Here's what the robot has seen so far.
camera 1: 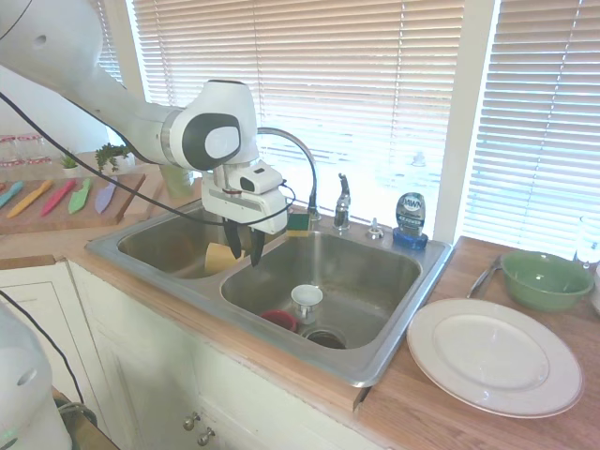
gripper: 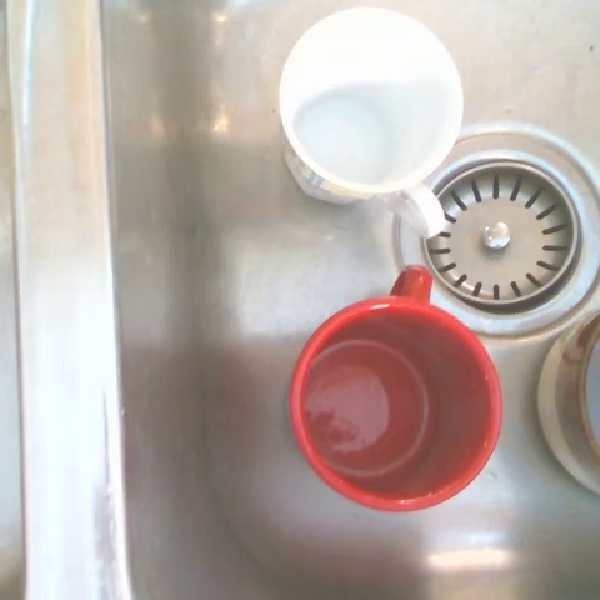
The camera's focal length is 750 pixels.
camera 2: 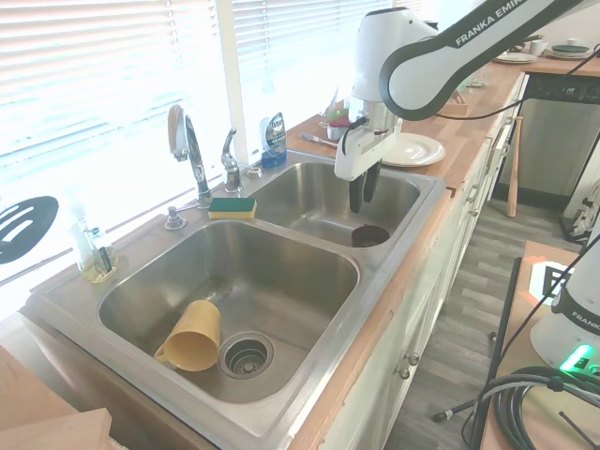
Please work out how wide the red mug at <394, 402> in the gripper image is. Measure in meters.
0.094 m
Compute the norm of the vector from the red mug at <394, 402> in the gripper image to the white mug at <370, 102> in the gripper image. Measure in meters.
0.166 m
